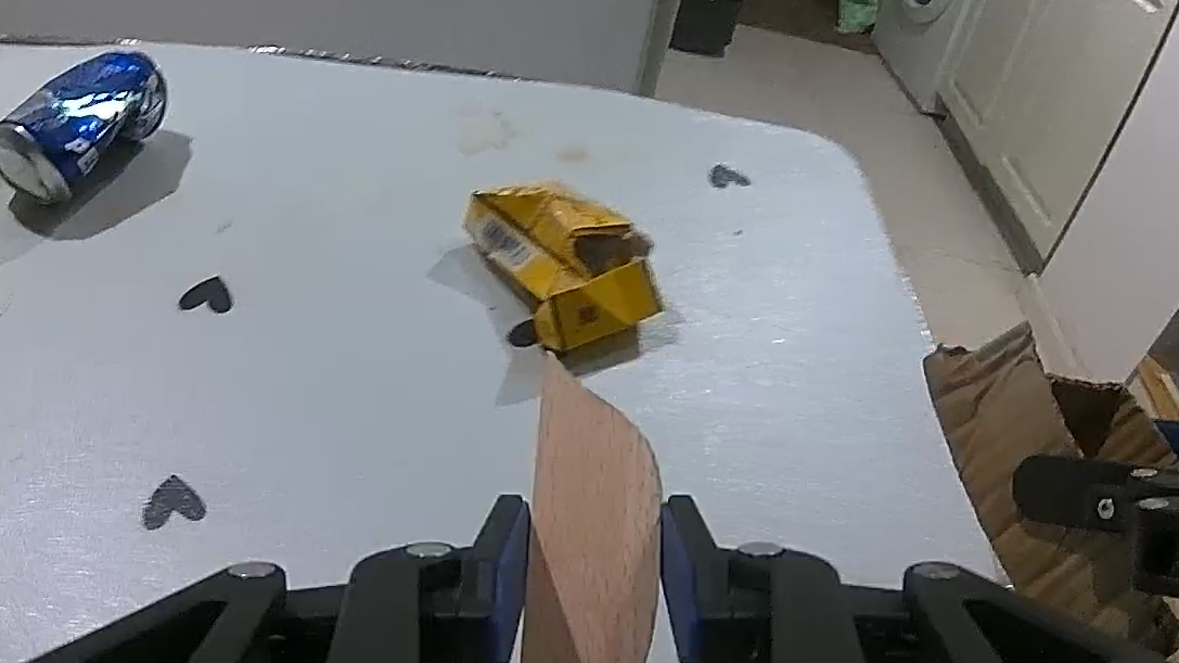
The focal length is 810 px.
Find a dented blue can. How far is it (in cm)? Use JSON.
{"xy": [79, 128], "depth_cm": 35.5}
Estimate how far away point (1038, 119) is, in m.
1.798
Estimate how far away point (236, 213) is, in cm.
39.8
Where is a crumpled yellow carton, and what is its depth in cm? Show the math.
Location: (562, 264)
Endpoints: (513, 290), (621, 215)
Size in pixels = √((621 − 513)² + (290 − 215)²) = 131 px
Real size ≈ 6.3 cm
Depth = focal length × real size ÷ size in pixels = 810 × 6.3 ÷ 131 = 39.0 cm
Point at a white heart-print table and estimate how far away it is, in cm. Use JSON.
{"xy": [274, 405], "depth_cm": 31.6}
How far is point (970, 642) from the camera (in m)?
0.075
